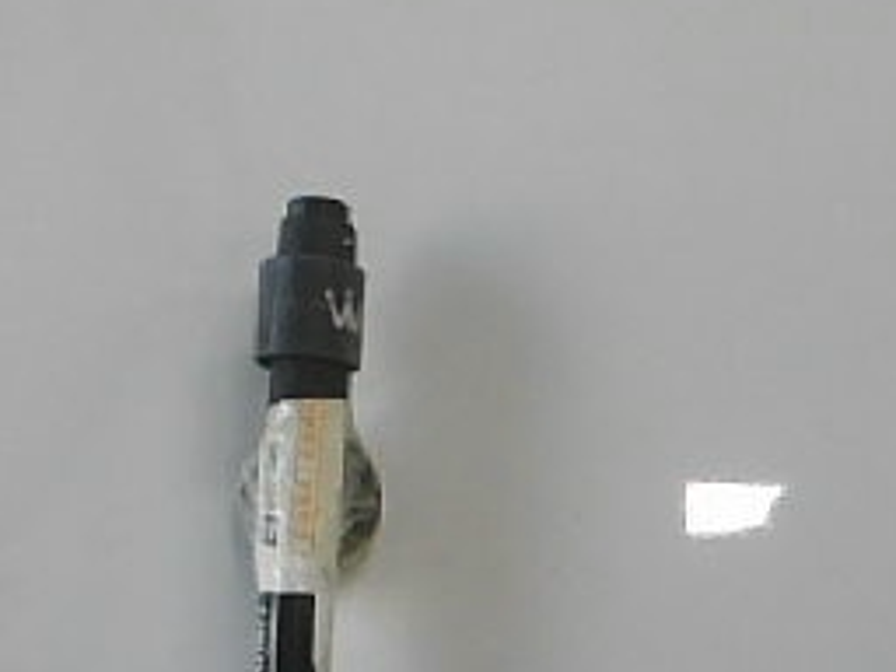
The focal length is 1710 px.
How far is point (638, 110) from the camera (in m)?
0.370
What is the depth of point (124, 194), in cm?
37.5
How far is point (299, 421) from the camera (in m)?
0.340
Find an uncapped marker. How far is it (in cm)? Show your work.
Position in the image: (302, 530)
Opposite edges: (254, 538), (337, 545)
Size in pixels = sqrt((337 - 254)^2 + (545 - 538)^2) = 83 px
Physical size ≈ 1.7 cm
Distance from the camera = focal length * physical size / size in pixels = 1710 * 1.7 / 83 = 35.0 cm
